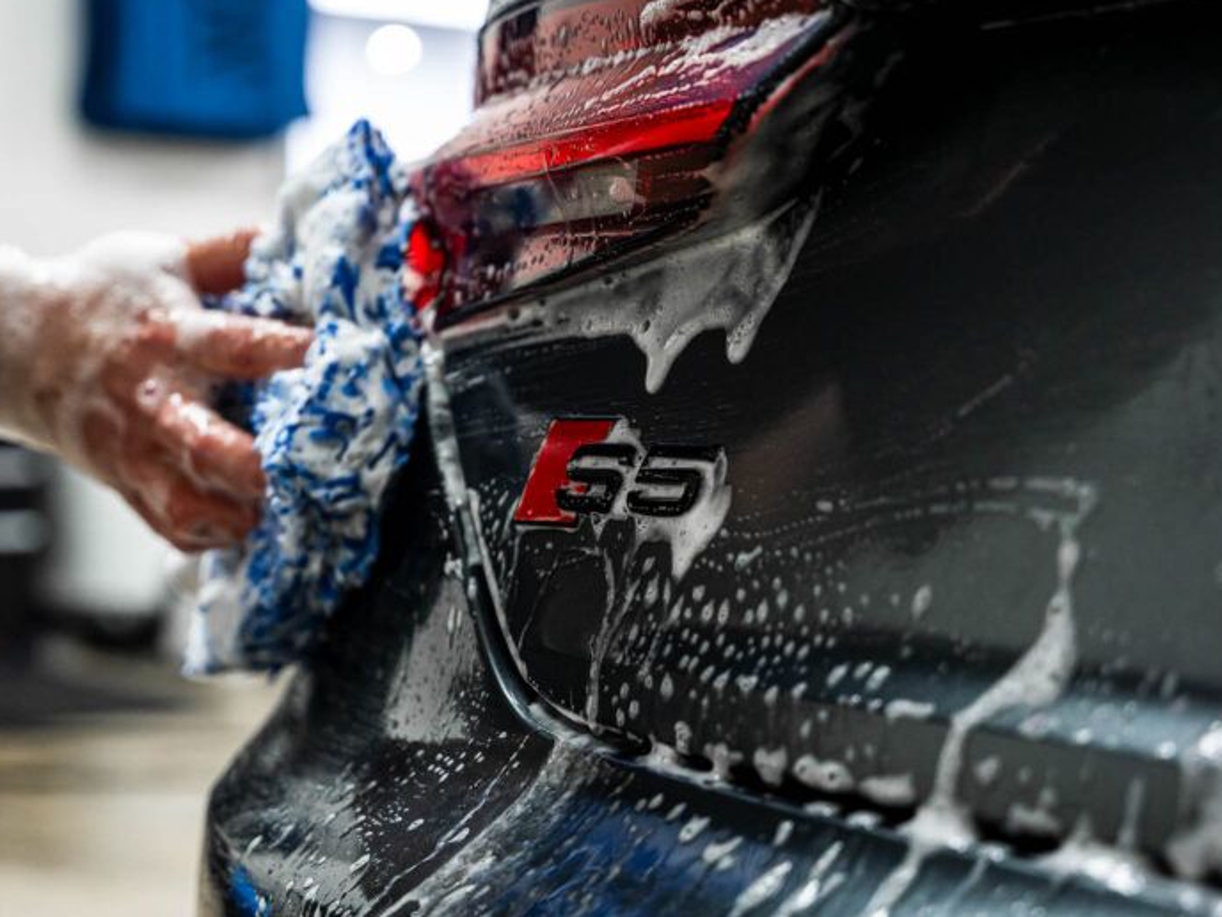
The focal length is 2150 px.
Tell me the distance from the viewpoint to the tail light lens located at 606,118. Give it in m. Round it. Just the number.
0.77
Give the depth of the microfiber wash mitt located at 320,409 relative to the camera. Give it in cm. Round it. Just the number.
88
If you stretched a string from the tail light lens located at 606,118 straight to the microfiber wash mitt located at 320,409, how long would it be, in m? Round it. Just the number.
0.19
